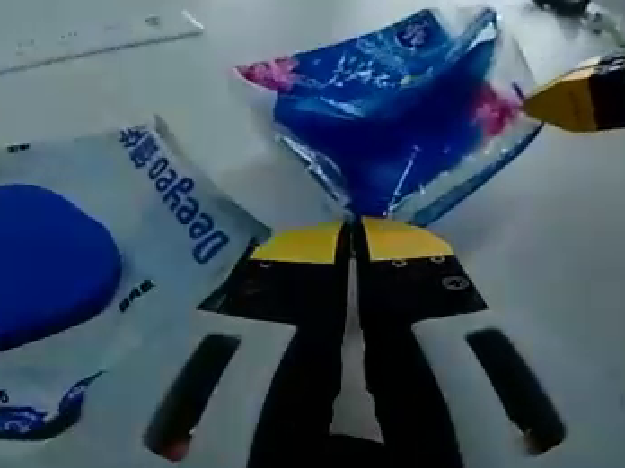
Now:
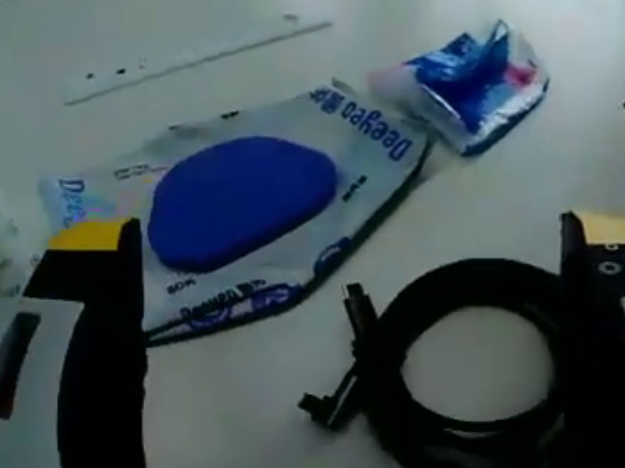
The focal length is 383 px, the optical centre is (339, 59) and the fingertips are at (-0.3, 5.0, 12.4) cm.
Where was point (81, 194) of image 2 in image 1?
out of view
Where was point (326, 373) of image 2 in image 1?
out of view
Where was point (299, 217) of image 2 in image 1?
[65, 318]
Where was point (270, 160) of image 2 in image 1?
[44, 224]
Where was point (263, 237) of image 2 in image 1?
[22, 333]
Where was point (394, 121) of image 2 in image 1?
[209, 199]
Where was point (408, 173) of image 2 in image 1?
[212, 289]
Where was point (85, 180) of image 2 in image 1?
out of view
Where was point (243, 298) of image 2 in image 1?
out of view
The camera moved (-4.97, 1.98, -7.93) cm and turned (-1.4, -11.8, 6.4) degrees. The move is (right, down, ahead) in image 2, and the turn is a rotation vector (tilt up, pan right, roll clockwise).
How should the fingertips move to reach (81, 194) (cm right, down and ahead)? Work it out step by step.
In image 1: out of view, so can't triangulate
Depth by eye ≈ 16.5 cm
Right of the camera ≈ -14.2 cm
Down from the camera ≈ 7.4 cm
From the fingertips = (right, down, depth) − fingertips = (-14.2, 7.4, 16.5) − (-0.3, 5.0, 12.4) = (-13.9, 2.4, 4.1) cm
Between the fingers? no
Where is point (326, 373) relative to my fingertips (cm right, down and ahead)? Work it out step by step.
In image 1: out of view, so can't triangulate
Depth by eye ≈ 11.5 cm
Right of the camera ≈ -0.5 cm
Down from the camera ≈ 12.7 cm
From the fingertips = (right, down, depth) − fingertips = (-0.5, 12.7, 11.5) − (-0.3, 5.0, 12.4) = (-0.2, 7.7, -0.9) cm
Between the fingers? no
